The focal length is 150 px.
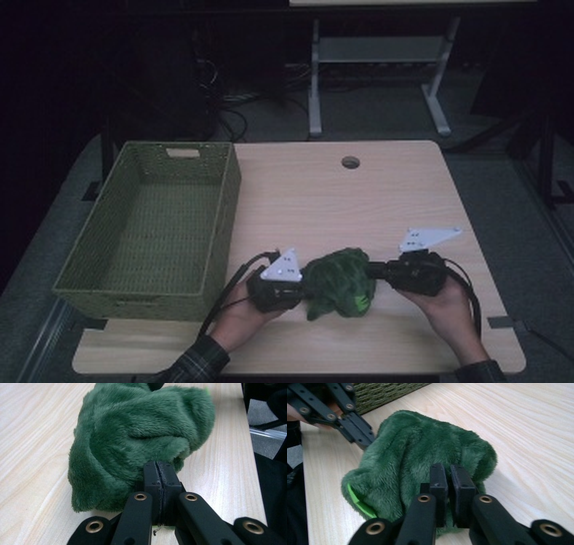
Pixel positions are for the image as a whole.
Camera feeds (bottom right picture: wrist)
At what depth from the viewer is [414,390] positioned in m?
0.344

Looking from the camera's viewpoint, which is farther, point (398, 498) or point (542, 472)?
point (542, 472)

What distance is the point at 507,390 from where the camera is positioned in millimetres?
290

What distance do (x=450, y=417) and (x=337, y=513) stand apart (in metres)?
0.229

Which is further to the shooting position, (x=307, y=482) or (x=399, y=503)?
(x=307, y=482)

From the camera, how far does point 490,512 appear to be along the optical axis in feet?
0.191

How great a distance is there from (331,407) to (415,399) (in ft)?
0.613

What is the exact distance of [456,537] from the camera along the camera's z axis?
15.5 cm

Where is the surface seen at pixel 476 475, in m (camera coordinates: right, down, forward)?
(0.035, 0.009, 0.113)

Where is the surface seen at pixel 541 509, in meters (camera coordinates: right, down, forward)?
(0.119, 0.049, 0.157)

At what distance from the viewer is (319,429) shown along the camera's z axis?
317mm

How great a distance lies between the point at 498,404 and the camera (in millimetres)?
268

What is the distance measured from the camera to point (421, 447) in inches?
4.48

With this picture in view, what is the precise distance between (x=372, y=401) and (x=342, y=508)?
0.221m

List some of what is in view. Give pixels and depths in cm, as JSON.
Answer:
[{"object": "plush", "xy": [416, 454], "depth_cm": 10.8}]

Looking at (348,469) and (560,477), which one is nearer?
(560,477)

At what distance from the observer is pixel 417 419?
0.439 feet
